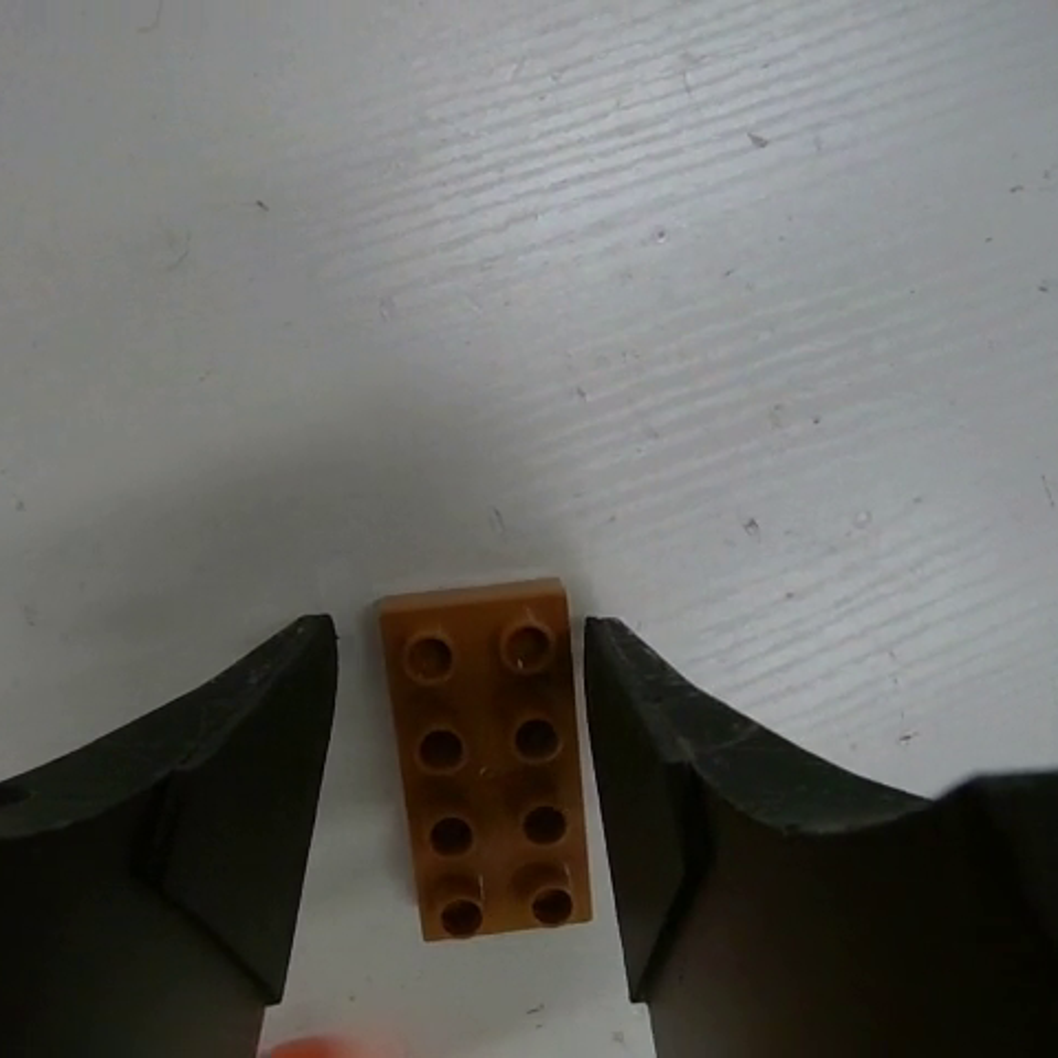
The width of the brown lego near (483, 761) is 31 mm.
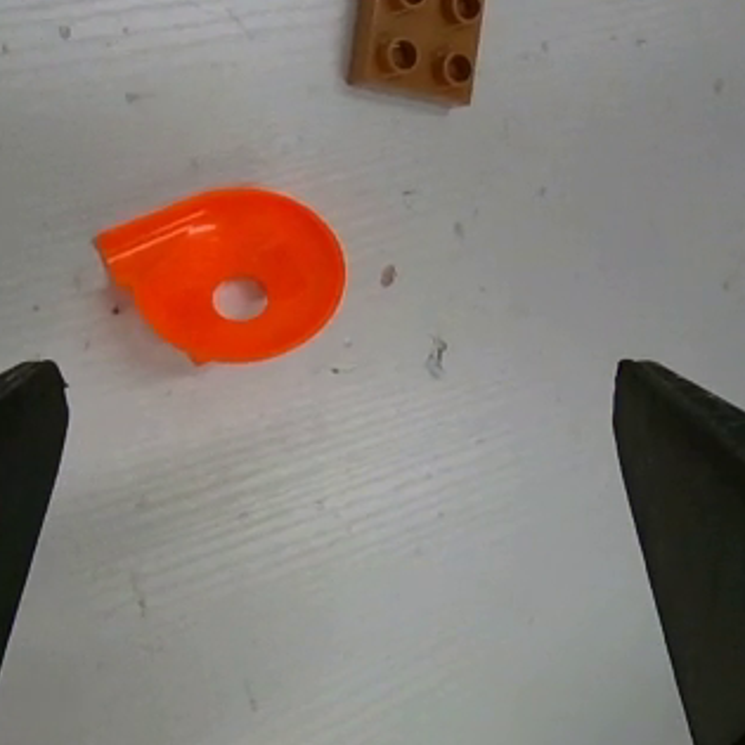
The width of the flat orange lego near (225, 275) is 47 mm.
